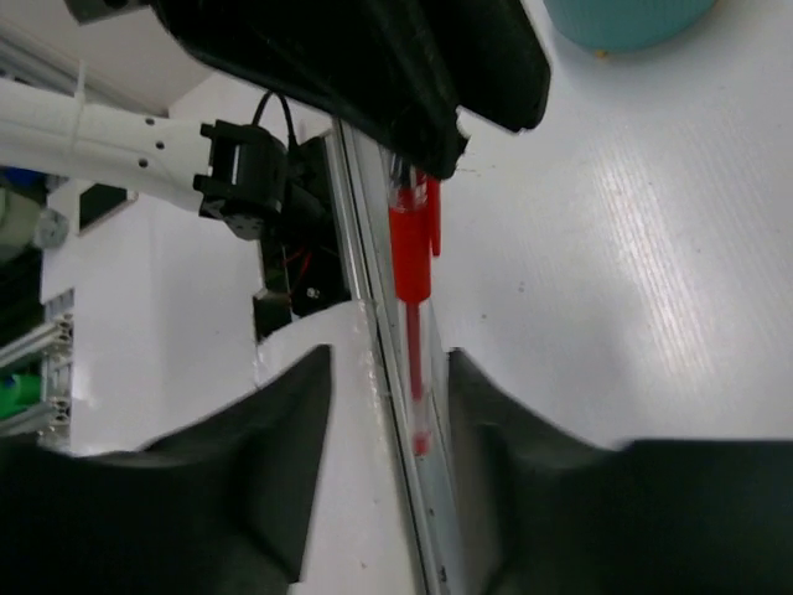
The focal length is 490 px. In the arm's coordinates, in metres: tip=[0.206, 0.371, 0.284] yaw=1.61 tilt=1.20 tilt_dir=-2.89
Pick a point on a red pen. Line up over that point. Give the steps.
Red pen: at (405, 216)
Going straight down, the gripper lands at: (560, 402)
Offset right in the picture: about 0.021 m (measured in the arm's xy plane; from this camera angle, the point appears left of the landing spot)
Offset up in the picture: about 0.030 m
Picture right, in the arm's axes = (cos(yaw), sin(yaw)) = (cos(1.61), sin(1.61)) = (-0.039, 0.999)
Picture up, in the arm's axes = (-sin(yaw), cos(yaw)) = (-0.999, -0.039)
Move = offset right * picture right + offset up * picture up = 0.021 * (-0.039, 0.999) + 0.030 * (-0.999, -0.039) = (-0.031, 0.020) m
Goal = tip + move = (0.206, 0.371) + (-0.031, 0.020) = (0.175, 0.391) m
Distance to move = sqrt((-0.031)^2 + 0.020^2) = 0.037 m
Lined up before the move (within 0.02 m)? 0.037 >= 0.02, so no
